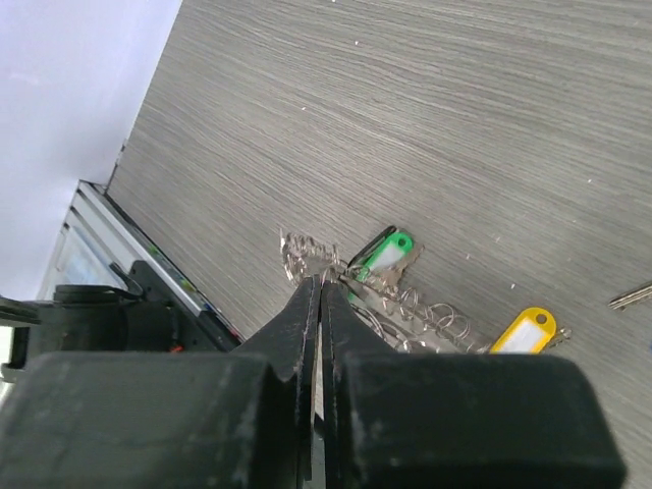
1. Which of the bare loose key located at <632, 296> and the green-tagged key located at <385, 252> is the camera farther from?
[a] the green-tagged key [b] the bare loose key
a
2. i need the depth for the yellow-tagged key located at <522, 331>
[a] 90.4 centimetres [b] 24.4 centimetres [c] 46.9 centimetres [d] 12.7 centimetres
b
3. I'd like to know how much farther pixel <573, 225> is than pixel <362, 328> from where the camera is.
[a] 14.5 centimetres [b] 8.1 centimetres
a
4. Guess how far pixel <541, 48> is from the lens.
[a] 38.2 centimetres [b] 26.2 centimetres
b
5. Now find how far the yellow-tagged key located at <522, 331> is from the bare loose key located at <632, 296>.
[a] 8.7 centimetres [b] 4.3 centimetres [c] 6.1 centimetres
c
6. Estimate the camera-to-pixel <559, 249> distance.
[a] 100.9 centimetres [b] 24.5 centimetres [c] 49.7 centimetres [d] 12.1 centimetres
b
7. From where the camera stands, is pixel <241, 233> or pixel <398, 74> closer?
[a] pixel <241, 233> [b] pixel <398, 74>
b
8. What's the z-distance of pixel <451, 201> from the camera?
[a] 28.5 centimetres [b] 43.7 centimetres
a
